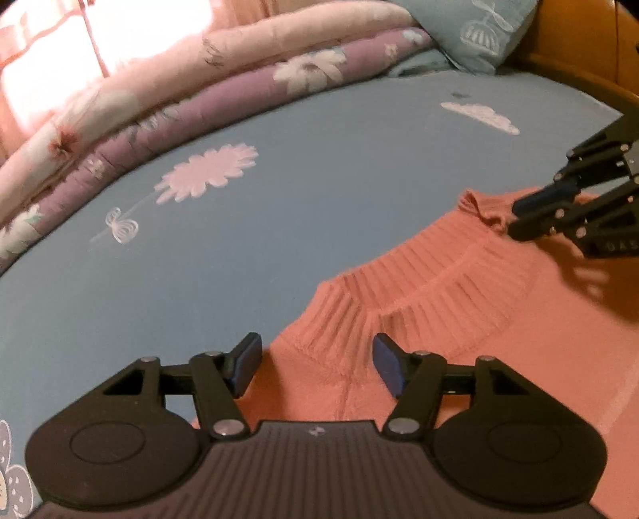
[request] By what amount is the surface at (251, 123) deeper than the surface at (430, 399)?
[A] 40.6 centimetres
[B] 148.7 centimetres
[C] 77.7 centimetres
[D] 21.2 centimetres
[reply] [A]
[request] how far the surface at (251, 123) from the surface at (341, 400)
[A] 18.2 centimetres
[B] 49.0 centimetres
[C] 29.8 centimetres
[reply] [B]
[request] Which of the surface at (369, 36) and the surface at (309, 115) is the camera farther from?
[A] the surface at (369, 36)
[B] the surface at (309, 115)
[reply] [A]
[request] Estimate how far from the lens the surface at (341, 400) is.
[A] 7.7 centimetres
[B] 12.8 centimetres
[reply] [B]
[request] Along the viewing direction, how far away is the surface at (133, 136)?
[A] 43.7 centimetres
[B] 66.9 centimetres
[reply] [A]
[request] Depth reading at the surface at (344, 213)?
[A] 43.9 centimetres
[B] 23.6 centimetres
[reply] [B]
